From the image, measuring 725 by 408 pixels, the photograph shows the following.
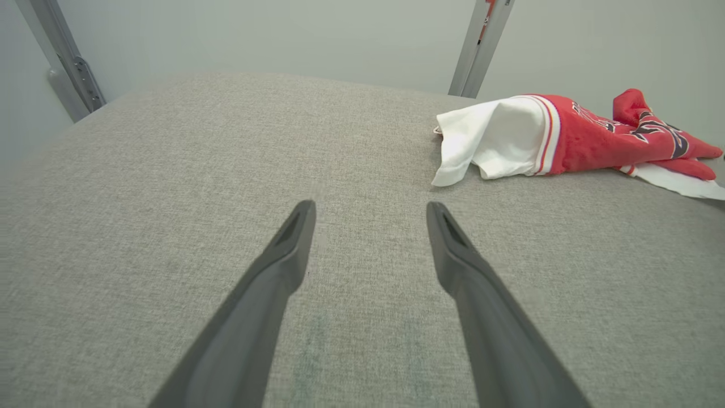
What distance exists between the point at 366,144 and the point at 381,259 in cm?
12.3

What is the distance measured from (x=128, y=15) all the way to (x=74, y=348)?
2.699ft

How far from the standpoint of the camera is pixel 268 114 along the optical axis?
29.1cm

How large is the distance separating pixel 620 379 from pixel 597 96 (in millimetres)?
784

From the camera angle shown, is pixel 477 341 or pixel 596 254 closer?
pixel 477 341

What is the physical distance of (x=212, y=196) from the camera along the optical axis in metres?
0.199

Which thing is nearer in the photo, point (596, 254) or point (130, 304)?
point (130, 304)

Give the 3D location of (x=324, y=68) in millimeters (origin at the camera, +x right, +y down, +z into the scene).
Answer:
(-92, -311, 683)

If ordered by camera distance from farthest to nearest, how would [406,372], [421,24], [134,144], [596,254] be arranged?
1. [421,24]
2. [134,144]
3. [596,254]
4. [406,372]

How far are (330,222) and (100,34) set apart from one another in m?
0.896

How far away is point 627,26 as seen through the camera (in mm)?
572

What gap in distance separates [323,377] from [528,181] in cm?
22.6

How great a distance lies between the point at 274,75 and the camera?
391 mm

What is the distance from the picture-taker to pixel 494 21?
595 mm

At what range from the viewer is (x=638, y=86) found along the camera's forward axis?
64.9 cm

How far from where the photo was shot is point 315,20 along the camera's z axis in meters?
0.615

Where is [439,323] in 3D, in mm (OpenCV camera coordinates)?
(44, 72, 152)

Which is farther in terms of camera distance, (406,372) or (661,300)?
(661,300)

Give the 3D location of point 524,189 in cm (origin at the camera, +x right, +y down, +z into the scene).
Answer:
(14.1, -0.4, 23.6)

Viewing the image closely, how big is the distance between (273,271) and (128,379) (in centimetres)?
11.8

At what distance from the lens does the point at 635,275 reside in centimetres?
18.5

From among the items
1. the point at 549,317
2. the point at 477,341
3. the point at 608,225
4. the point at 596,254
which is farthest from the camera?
the point at 608,225

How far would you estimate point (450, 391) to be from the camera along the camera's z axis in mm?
132
